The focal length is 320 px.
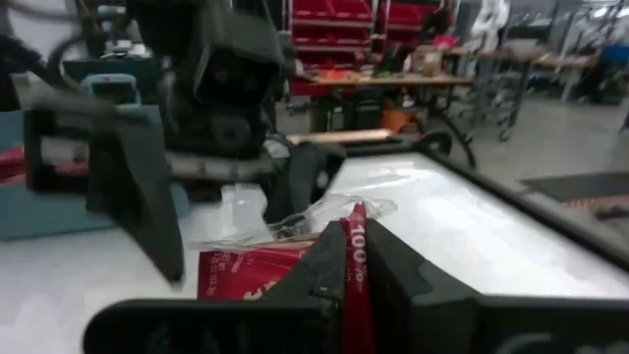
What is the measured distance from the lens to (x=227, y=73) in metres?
0.172

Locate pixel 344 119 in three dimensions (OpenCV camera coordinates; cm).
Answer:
(25.1, -52.1, 281.7)

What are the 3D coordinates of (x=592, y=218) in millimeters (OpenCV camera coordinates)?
(1802, 263, 2056)

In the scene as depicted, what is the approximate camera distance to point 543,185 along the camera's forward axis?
2.481 m

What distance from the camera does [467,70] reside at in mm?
3525

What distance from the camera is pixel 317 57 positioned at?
375.5cm

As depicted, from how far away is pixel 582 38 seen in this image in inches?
152.81

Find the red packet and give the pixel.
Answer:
(356,285)

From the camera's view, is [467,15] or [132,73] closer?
[132,73]

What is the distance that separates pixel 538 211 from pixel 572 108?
5.781 metres

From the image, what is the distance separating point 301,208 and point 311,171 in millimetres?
30

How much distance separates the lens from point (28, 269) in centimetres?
32.2

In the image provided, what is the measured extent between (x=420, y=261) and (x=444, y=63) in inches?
164.44

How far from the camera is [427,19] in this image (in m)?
3.971

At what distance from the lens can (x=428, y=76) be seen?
3.261m

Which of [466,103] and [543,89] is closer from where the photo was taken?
[466,103]

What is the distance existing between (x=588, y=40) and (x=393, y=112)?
3.005m

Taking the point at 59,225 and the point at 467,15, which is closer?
the point at 59,225
